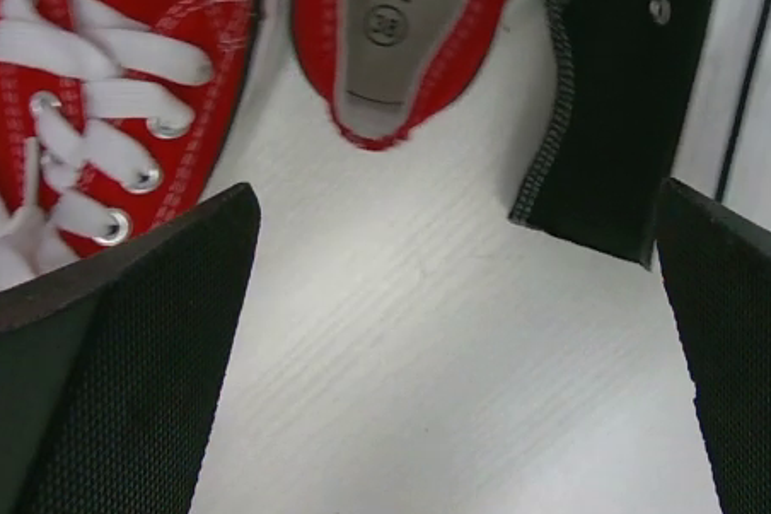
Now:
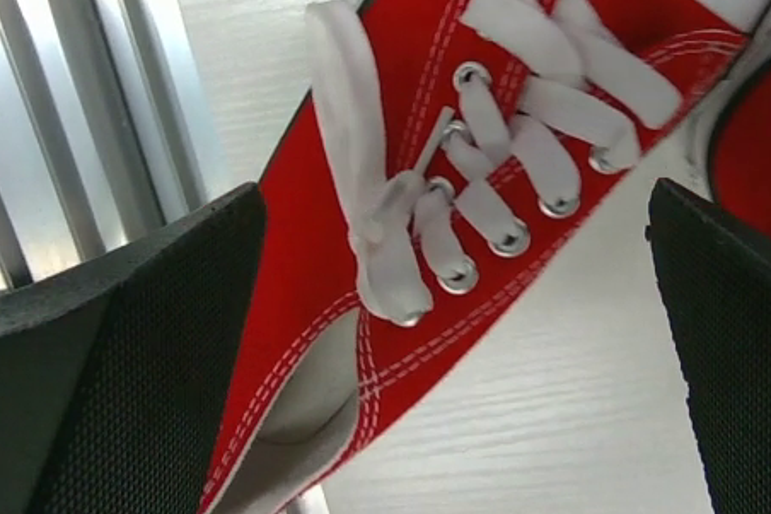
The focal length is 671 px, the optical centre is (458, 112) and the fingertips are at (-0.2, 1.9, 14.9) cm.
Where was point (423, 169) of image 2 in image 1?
[35, 199]
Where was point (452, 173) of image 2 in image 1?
[50, 193]
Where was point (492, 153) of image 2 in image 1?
[74, 162]
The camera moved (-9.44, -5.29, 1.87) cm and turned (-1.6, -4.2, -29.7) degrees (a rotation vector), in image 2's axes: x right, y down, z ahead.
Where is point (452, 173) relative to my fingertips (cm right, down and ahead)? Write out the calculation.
Same point in image 1: (50, 193)
Lens distortion: small
With the camera's turn undone = (50, 193) rotated by (1.6, 4.2, 29.7) degrees = (130, -20)
Shift in x = 130 - 452 = -322 px
Pixels from centre = 130 - 458 = -328 px
Depth = (focal length * move right - pixels from centre * move ahead) / shift = (671 * (-9.44) - (-328) * 1.87) / (-322) = (-6334.24 - (-613.36)) / (-322) = -5720.88 / (-322) = 17.8 cm
Right of the camera = (x - centre x) * depth / focal length = (452 - 458) * 17.8 / 671 = -0.2 cm
Down from the camera = (y - centre y) * depth / focal length = (173 - 112) * 17.8 / 671 = 1.6 cm
From the fingertips = (right, down, depth) - fingertips = (-0.2, 1.6, 17.8) - (-0.2, 1.9, 14.9) = (0.0, -0.3, 2.9) cm
Between the fingers? no
